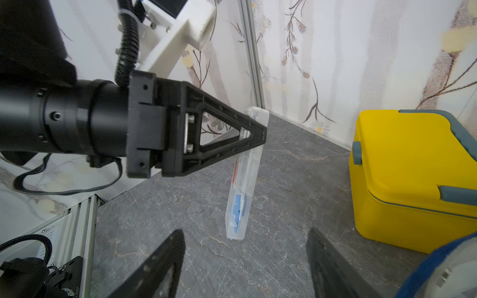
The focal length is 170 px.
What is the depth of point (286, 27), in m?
0.54
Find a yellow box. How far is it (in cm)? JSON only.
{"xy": [413, 169], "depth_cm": 25.8}
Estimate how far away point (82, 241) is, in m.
0.46
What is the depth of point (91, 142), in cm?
12.6
